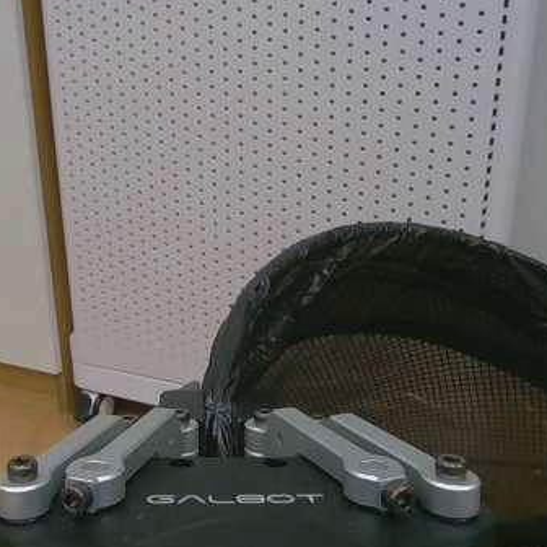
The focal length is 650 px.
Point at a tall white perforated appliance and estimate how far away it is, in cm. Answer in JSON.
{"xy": [288, 41], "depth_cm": 66.8}
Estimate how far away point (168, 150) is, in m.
0.77
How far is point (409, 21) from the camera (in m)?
0.61
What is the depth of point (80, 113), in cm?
80.6
